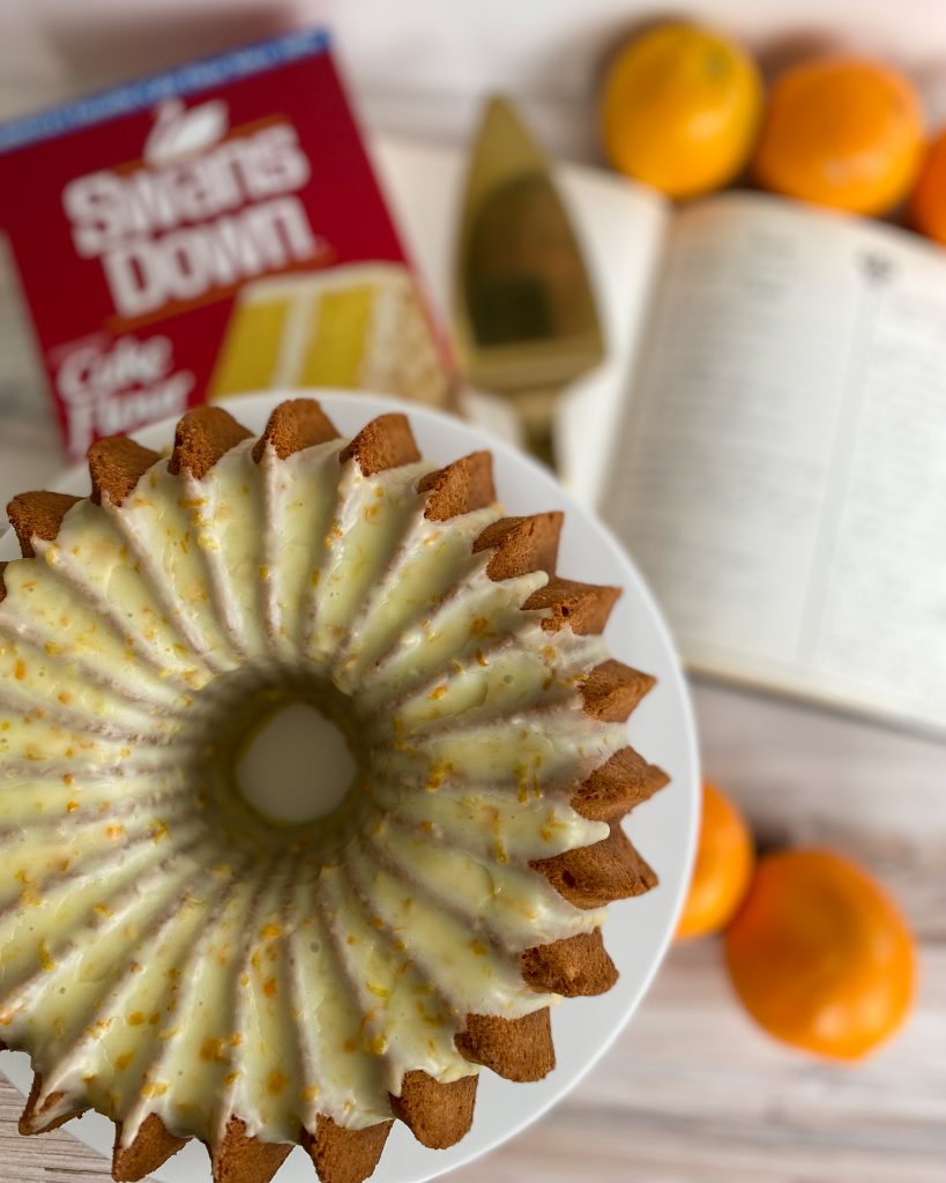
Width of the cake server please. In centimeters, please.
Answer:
5
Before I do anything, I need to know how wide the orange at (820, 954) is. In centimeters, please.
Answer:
7
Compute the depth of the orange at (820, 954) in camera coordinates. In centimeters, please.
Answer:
60
